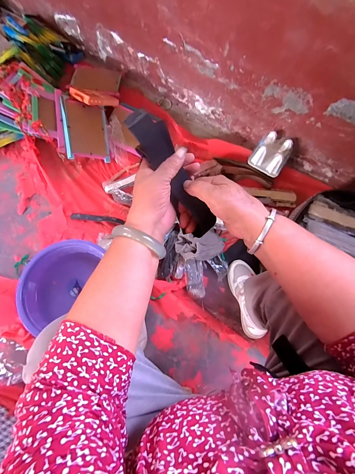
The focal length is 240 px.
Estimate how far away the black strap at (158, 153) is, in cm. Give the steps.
Opposite edges: (136, 110), (204, 234)
Actual span: about 19.7 cm
Span in the image = sqrt((204 - 136)^2 + (234 - 110)^2) = 141 px
Depth = focal length * actual span / span in the image = 240 * 19.7 / 141 = 33.5 cm
